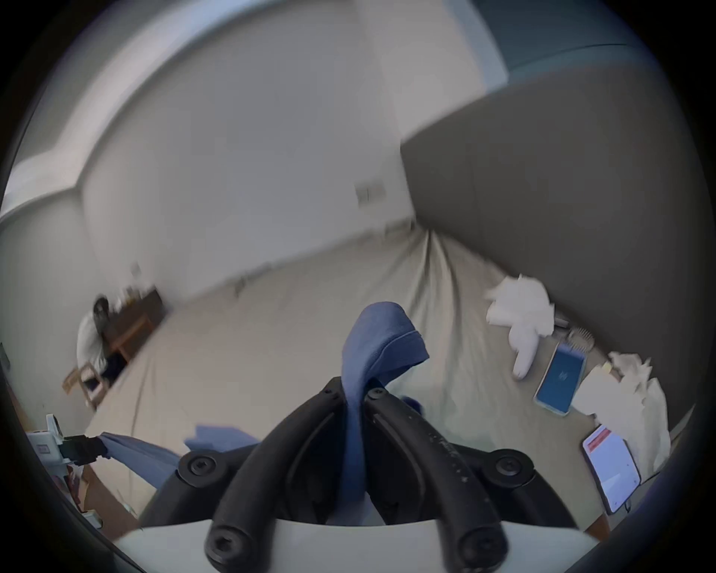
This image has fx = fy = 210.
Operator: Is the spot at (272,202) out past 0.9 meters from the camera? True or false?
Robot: true
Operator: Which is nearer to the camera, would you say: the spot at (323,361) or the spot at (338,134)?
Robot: the spot at (323,361)
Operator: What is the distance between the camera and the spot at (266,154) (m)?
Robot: 1.072 meters
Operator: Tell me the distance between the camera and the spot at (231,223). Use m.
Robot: 1.221 meters
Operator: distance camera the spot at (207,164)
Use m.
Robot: 1.030 meters
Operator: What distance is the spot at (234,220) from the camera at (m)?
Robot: 1.215 meters
